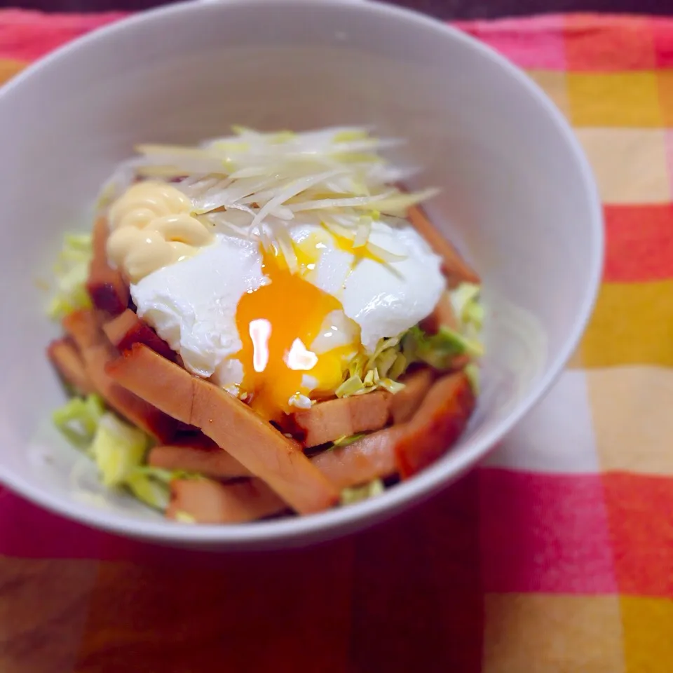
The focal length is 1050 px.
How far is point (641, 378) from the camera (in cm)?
32.8
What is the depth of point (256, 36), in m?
0.311
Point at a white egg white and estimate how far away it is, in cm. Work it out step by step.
Pixel: (336, 272)
Opposite edges: (139, 314), (442, 276)
Apparent size = sqrt((442 - 139)**2 + (314 - 276)**2) = 305 px
True size ~ 8.1 cm
Depth = focal length * true size / apparent size = 1050 * 8.1 / 305 = 27.9 cm
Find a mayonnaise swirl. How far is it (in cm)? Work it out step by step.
Pixel: (152, 229)
Opposite edges: (107, 253), (193, 208)
Apparent size = sqrt((193 - 107)**2 + (253 - 208)**2) = 97 px
True size ~ 2.6 cm
Depth = focal length * true size / apparent size = 1050 * 2.6 / 97 = 28.1 cm
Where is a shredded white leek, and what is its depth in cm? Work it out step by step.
Pixel: (283, 182)
Opposite edges: (118, 171), (432, 193)
Apparent size = sqrt((432 - 118)**2 + (193 - 171)**2) = 315 px
True size ~ 8.9 cm
Depth = focal length * true size / apparent size = 1050 * 8.9 / 315 = 29.7 cm
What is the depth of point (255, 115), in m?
0.333
